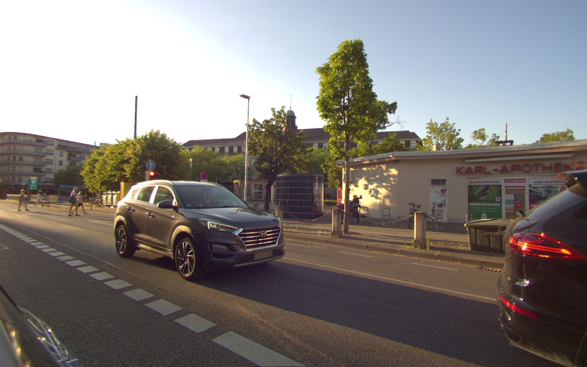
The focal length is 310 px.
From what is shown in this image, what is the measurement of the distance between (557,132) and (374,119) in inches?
3043

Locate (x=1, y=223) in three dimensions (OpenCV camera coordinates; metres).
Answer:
(-13.15, 1.83, 13.95)

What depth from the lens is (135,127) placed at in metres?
30.3

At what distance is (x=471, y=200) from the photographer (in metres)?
16.8

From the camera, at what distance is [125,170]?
31.3 m

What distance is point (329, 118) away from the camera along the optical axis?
36.5ft

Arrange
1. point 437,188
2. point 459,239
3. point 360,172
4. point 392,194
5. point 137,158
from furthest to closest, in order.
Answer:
point 137,158 → point 360,172 → point 392,194 → point 437,188 → point 459,239

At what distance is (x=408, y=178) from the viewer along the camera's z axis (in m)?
18.2

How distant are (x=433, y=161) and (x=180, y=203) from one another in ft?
52.7

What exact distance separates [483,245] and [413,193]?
32.9ft

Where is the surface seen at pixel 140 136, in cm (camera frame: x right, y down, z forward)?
(-1455, -435, 2989)

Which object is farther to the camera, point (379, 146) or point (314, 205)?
point (379, 146)

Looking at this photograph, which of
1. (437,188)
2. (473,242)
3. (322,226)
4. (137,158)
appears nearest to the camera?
(473,242)

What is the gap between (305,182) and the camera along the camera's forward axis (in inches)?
709

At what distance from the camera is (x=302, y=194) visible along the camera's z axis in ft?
59.1

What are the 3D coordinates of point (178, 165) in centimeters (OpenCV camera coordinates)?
(-1094, -164, 3028)

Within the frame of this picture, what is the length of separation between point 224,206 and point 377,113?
813cm

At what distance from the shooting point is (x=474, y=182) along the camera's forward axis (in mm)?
16707

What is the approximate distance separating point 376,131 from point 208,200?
790cm

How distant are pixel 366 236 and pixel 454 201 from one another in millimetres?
9141

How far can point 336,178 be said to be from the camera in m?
38.9

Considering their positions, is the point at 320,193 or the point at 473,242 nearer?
the point at 473,242

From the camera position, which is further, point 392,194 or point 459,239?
point 392,194
